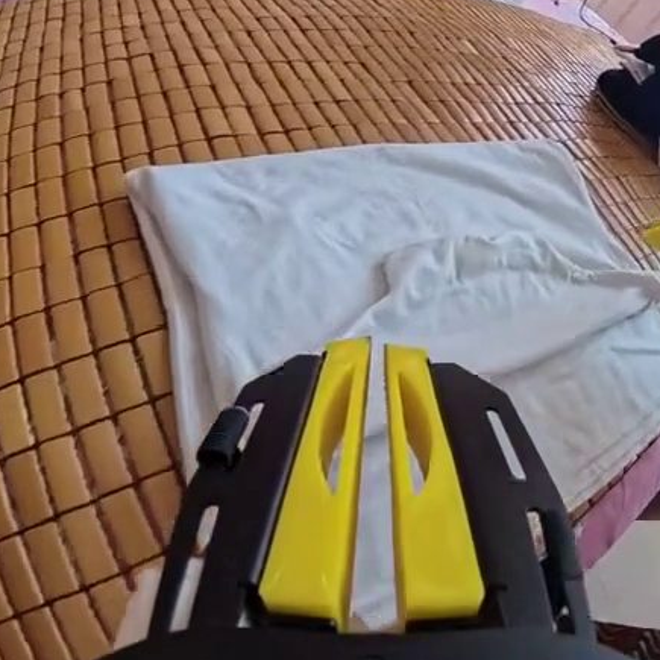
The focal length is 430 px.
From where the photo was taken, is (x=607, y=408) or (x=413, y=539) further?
(x=607, y=408)

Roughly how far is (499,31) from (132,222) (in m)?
0.696

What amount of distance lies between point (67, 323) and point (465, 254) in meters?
0.278

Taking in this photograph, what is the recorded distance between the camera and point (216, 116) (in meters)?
0.328

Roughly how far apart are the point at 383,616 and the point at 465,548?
0.168 meters

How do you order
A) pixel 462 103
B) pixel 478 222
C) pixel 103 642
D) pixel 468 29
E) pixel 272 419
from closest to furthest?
pixel 272 419 → pixel 103 642 → pixel 478 222 → pixel 462 103 → pixel 468 29

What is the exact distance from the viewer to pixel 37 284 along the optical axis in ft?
0.762

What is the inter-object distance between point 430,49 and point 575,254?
1.137ft

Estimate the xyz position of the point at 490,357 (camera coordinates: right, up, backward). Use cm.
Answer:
(11.0, -1.9, -27.8)

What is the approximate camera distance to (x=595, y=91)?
59.8 cm

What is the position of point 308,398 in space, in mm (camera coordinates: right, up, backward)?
(-5, -16, -98)

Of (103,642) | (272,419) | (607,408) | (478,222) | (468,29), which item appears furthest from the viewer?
(468,29)

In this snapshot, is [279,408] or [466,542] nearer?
[466,542]

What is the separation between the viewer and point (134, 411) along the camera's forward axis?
0.706ft

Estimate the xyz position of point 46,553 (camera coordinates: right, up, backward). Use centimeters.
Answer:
(-14.6, -10.8, -17.1)

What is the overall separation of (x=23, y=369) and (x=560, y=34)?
3.519 feet

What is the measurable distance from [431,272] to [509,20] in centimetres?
71.4

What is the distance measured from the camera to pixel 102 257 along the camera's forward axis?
0.251 meters

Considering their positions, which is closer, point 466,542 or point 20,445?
point 466,542

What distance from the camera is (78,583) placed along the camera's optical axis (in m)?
0.169

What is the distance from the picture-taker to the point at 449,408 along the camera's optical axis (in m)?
0.093

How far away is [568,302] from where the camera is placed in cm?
32.2

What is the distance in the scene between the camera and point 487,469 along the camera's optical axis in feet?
0.255
